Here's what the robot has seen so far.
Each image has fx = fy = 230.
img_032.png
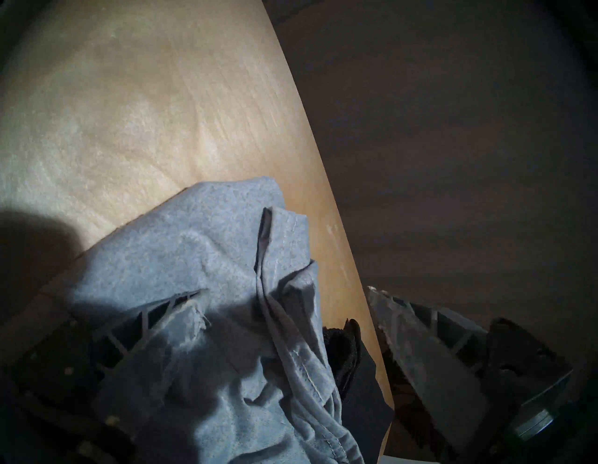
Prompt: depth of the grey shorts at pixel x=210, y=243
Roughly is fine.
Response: Approx. 5 inches

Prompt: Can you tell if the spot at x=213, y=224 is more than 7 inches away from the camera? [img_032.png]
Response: Nope

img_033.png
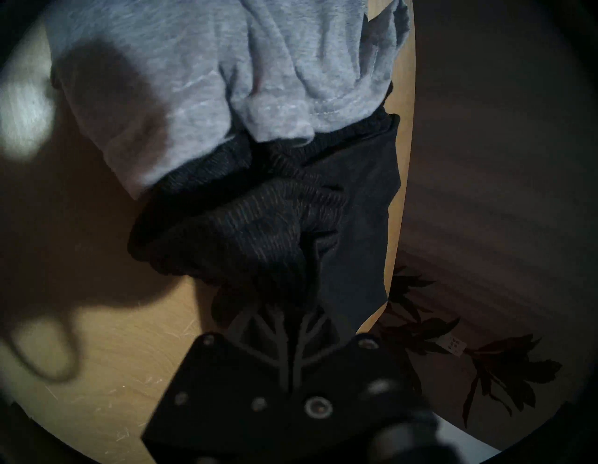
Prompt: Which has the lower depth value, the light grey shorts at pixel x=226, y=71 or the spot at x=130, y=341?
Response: The light grey shorts at pixel x=226, y=71

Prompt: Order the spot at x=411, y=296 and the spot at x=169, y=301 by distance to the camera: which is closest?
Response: The spot at x=169, y=301

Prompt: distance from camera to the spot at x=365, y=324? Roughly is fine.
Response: Approx. 22 inches

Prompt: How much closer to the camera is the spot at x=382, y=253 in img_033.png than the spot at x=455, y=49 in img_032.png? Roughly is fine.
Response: 5 inches

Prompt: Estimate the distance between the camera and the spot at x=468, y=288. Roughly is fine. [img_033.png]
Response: Approx. 40 inches

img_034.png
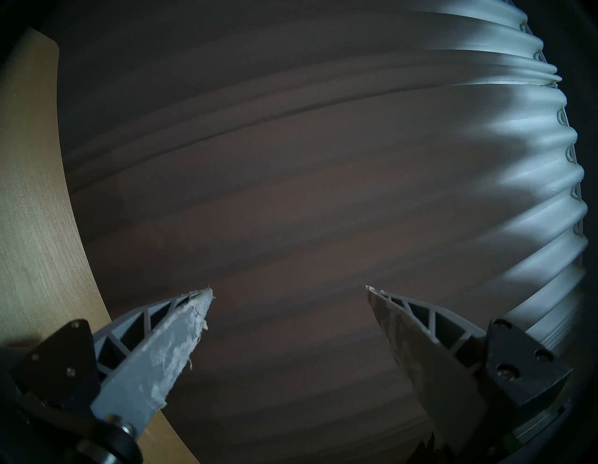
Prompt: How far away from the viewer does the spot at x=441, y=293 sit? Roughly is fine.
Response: Approx. 33 inches

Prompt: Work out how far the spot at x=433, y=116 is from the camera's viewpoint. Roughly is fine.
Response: Approx. 30 inches

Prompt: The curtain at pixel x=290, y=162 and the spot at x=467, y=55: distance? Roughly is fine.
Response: Approx. 35 inches

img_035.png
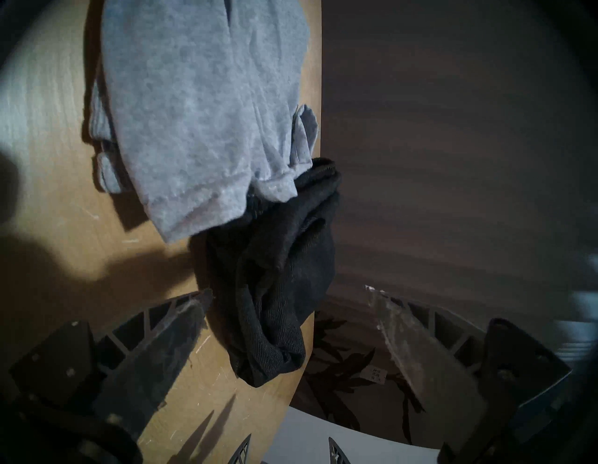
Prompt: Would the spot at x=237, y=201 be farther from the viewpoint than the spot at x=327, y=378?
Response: Nope

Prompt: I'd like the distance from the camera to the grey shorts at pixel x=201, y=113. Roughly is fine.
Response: Approx. 4 inches

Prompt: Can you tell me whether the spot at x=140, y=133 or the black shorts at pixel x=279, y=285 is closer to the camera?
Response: The spot at x=140, y=133

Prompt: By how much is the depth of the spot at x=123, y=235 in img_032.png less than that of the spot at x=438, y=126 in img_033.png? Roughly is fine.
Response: 24 inches

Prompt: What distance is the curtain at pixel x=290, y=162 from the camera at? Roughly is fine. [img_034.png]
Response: Approx. 30 inches

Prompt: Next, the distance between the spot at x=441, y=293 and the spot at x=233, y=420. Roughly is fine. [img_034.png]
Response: Approx. 40 inches

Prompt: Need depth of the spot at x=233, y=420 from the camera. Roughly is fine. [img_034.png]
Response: Approx. 33 inches

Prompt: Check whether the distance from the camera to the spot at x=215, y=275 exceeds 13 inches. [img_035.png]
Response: Nope

